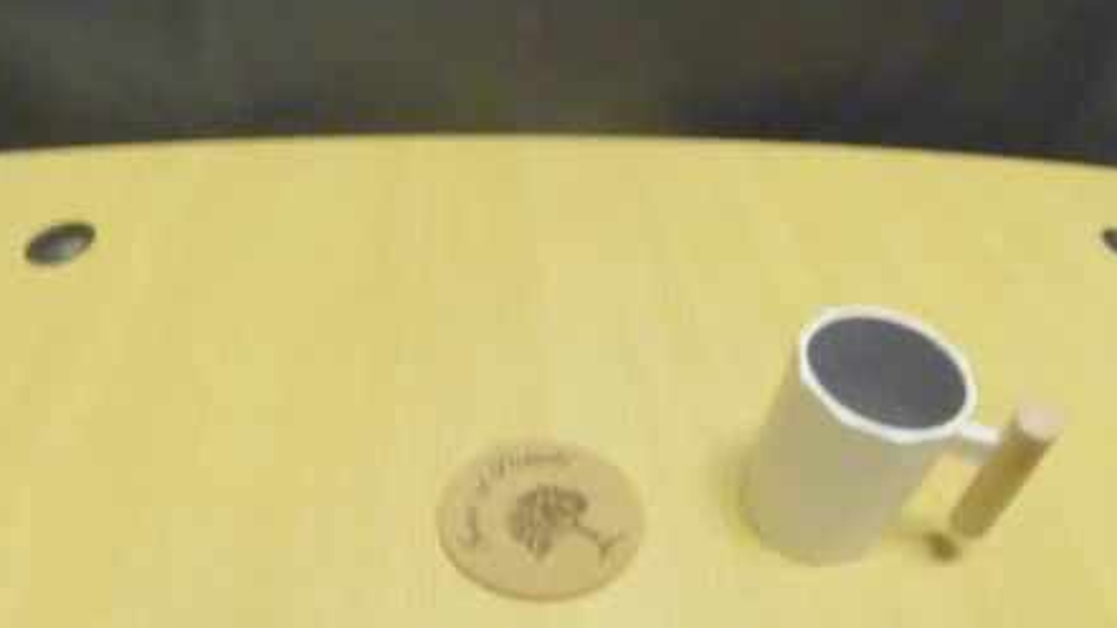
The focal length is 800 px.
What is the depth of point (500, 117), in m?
0.888
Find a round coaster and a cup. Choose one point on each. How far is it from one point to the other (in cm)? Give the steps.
Round coaster: pixel (538, 502), depth ≈ 39.5 cm
Cup: pixel (887, 350), depth ≈ 35.9 cm
Offset across the image ≈ 19.4 cm
Depth offset = 39.5 - 35.9 = 3.6 cm
Total distance = √(offset across the image² + depth offset²) = √(19.4² + 3.6²) = 19.7 cm
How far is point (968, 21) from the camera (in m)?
0.767
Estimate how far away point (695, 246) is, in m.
0.601
